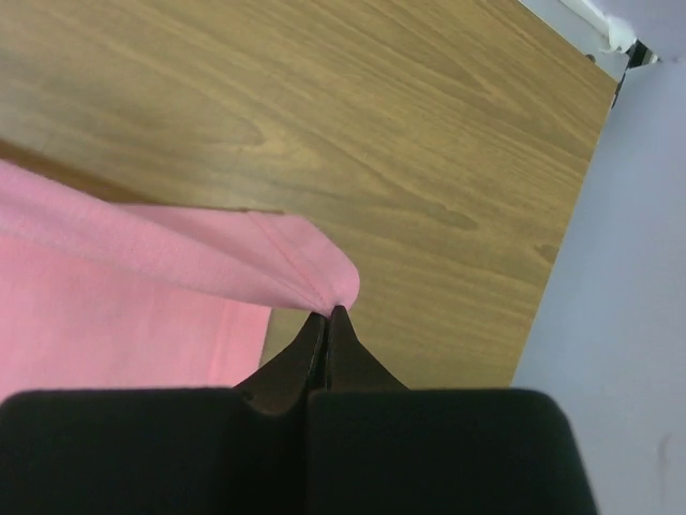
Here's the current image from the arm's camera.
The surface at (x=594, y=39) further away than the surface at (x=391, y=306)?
yes
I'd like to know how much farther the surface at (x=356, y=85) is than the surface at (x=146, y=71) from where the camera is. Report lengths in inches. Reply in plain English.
Looks like 1.4 inches.
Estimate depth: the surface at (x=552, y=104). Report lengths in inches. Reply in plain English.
I'd say 10.4 inches.
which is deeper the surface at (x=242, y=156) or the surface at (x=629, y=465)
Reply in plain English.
The surface at (x=629, y=465), by depth.
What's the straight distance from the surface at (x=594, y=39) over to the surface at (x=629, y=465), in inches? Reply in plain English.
I get 11.0 inches.
